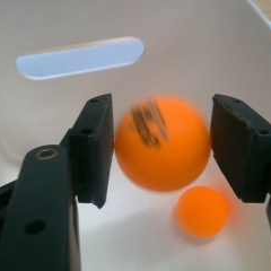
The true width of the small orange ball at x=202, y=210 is 4.0 centimeters.
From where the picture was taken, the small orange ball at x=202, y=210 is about 19.3 centimeters away.
